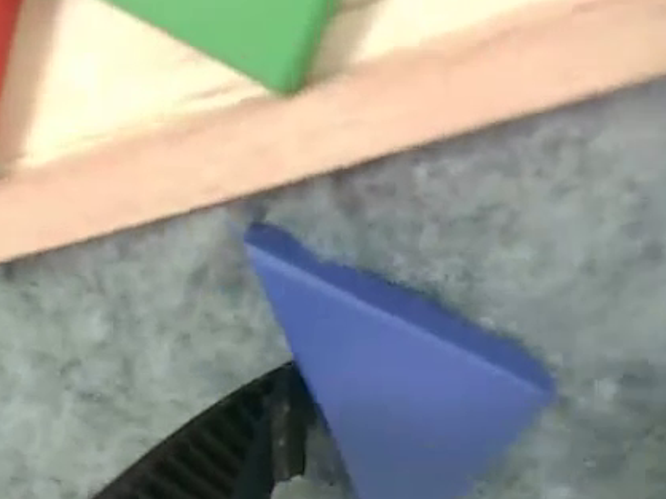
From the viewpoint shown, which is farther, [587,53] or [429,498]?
[429,498]

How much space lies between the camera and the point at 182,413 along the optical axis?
12.9cm

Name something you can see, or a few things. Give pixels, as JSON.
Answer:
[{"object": "blue triangle", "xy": [400, 378]}]

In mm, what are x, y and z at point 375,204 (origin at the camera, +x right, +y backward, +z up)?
(6, -108, 7)

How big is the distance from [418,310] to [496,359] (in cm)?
1.4

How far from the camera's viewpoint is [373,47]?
9.6cm

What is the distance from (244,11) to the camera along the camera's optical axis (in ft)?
0.294

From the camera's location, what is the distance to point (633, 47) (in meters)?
0.092

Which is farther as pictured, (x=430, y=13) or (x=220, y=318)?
(x=220, y=318)

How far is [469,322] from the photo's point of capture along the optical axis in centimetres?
11.6

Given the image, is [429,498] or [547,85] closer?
[547,85]

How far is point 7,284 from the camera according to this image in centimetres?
11.9

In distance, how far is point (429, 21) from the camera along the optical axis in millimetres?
94

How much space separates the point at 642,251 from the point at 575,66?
3.2 centimetres

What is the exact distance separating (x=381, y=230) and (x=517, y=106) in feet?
0.089

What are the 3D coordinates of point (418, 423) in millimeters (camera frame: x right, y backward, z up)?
(14, -114, -28)

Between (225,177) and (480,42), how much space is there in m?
0.039

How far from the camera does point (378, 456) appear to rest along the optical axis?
0.385ft
